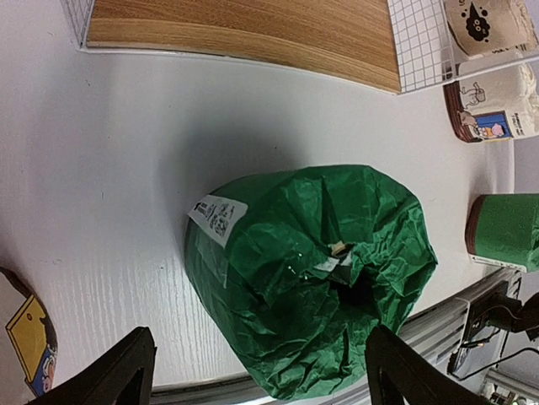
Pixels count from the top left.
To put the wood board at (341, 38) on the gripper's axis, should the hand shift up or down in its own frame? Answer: up
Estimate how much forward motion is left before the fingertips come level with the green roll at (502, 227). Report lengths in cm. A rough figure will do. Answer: 20 centimetres
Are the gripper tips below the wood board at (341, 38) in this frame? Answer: yes
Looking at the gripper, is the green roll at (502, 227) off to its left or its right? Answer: right
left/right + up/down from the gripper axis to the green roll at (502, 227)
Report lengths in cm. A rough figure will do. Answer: 34 centimetres to the right and 8 centimetres down
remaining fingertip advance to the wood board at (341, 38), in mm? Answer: 209 millimetres
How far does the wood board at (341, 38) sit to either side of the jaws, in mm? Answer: 73 millimetres to the right
